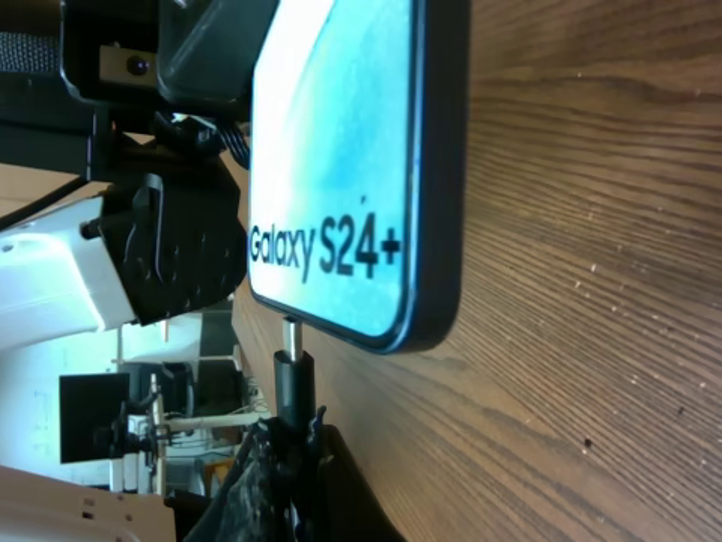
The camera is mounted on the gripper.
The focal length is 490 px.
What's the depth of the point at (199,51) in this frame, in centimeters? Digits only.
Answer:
11.2
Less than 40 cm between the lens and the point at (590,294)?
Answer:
Yes.
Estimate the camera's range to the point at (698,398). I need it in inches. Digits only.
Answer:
7.2
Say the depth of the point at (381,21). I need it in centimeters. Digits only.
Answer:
6.2
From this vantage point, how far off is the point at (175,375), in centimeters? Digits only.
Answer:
354.8
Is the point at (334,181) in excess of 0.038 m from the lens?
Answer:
Yes.
